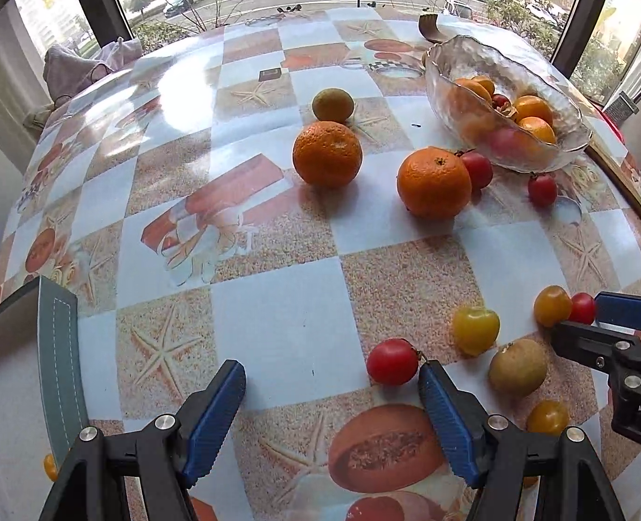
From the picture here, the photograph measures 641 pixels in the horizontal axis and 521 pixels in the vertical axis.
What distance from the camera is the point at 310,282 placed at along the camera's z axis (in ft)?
0.445

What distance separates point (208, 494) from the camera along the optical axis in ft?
0.309

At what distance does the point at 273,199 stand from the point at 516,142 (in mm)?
141

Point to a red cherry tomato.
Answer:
[393,361]

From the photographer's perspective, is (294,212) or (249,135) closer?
(294,212)

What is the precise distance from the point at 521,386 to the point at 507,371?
10mm

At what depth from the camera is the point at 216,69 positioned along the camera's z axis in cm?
23.9

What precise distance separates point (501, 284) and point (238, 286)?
135mm

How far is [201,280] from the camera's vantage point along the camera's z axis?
0.140 metres

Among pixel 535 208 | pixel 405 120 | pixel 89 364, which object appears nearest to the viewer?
pixel 89 364

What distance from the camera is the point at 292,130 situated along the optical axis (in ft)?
0.597

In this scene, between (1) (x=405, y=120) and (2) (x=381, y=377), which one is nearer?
(2) (x=381, y=377)

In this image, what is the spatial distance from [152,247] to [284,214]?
82mm

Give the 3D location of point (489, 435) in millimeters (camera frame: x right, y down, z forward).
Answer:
(48, 49, 60)

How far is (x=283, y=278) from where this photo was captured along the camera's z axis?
5.42 inches

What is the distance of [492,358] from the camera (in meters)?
0.107

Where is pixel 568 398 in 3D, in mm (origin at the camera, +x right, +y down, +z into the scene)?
(134, 70, 99)

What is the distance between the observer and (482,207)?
149mm
